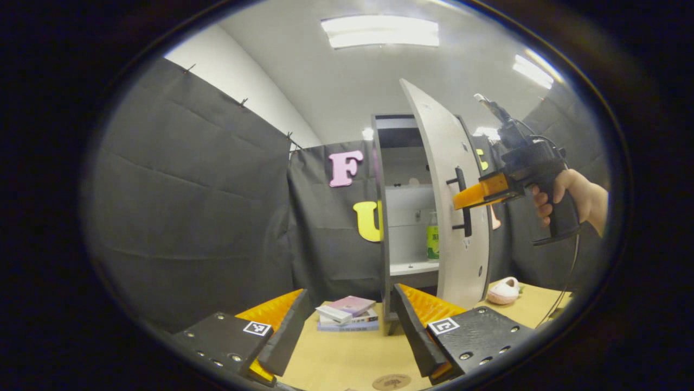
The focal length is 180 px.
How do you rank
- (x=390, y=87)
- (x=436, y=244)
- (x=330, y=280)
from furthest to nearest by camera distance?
(x=390, y=87)
(x=330, y=280)
(x=436, y=244)

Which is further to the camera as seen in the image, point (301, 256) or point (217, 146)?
point (301, 256)

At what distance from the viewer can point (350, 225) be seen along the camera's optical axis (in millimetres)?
1162

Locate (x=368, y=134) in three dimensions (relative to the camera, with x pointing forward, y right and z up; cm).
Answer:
(309.0, 41.9, 137.6)

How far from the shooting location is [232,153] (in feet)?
2.664

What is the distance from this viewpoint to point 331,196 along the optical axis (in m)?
1.286

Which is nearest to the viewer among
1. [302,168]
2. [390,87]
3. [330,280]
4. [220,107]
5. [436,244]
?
[436,244]

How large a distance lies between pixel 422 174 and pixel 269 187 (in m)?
0.979

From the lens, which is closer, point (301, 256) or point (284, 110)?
point (301, 256)

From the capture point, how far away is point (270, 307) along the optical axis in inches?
3.70

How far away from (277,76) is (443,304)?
2.624m

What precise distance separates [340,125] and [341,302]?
3035 mm

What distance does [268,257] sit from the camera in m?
0.960

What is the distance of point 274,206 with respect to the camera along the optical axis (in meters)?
1.141

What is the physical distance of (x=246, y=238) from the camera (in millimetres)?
836

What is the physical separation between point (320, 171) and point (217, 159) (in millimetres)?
829

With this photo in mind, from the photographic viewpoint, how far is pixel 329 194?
4.249ft

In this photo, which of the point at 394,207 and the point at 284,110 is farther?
the point at 284,110

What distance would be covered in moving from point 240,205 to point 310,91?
2.131 m

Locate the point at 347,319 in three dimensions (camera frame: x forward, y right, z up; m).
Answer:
(0.544, 0.006, -0.559)

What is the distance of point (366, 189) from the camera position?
127.6cm

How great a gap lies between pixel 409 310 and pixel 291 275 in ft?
4.059

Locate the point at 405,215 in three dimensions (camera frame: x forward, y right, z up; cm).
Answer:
(81.6, 29.0, -9.7)
